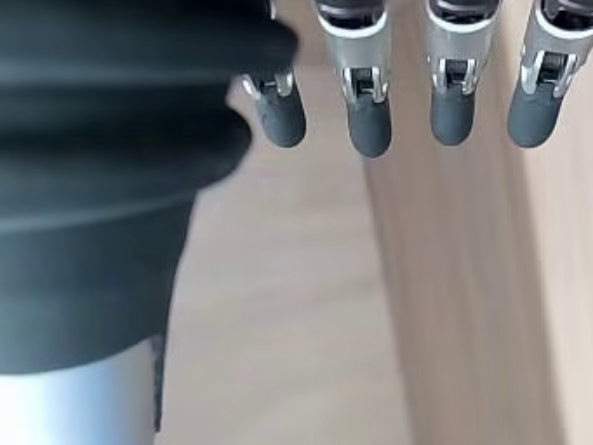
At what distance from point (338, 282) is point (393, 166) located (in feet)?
0.405

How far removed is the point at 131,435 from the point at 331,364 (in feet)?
1.453

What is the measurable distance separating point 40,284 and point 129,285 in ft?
0.033

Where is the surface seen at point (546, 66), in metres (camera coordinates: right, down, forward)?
(0.070, -0.043, 0.148)

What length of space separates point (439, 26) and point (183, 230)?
4.00 inches

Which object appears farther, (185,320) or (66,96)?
(185,320)

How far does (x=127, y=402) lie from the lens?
8.2 cm

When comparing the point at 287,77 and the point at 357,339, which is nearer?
the point at 287,77

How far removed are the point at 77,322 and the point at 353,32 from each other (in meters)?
0.108

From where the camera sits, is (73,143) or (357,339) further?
(357,339)

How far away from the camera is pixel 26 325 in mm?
70

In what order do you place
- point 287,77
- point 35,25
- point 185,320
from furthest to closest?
point 185,320
point 287,77
point 35,25

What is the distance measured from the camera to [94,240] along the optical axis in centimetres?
6.8

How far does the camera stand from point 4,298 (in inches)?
2.68

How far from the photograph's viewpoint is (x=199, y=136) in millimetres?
67

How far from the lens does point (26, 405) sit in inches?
2.92

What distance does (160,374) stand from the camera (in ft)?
0.288

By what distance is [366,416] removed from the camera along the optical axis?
1.706ft

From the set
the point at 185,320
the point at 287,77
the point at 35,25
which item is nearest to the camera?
the point at 35,25

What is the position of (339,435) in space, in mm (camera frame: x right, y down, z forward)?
(43, 206, 509)

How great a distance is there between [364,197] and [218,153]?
474 mm

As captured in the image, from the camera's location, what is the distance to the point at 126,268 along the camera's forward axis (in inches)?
2.83

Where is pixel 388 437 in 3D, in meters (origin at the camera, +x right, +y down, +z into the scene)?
(0.093, 0.216, 0.527)
